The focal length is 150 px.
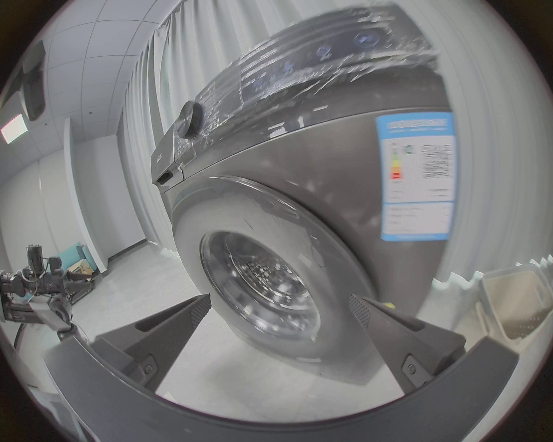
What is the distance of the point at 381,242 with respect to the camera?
0.129m

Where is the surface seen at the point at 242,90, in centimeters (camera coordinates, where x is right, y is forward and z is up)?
(-3.8, 13.1, 14.6)

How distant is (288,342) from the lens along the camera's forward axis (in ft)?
1.113

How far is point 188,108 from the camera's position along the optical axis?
17.2 cm

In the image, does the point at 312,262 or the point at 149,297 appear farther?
the point at 149,297

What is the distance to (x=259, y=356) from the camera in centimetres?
50.6

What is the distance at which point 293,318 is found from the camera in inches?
13.78

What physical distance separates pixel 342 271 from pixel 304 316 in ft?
0.793

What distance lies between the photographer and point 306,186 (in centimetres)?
14.9

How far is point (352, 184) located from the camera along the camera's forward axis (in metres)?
0.124

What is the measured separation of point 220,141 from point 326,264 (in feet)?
0.693

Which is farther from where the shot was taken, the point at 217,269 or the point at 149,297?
the point at 149,297

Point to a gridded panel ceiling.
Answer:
(87, 47)

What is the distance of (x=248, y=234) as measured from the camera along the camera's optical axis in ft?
0.745

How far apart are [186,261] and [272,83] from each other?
1.441ft

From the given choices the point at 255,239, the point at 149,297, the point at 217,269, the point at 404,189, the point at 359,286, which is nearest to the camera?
the point at 404,189

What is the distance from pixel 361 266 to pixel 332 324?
0.476 ft

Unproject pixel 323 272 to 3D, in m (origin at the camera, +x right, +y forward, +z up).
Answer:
(0.064, 0.191, -0.070)
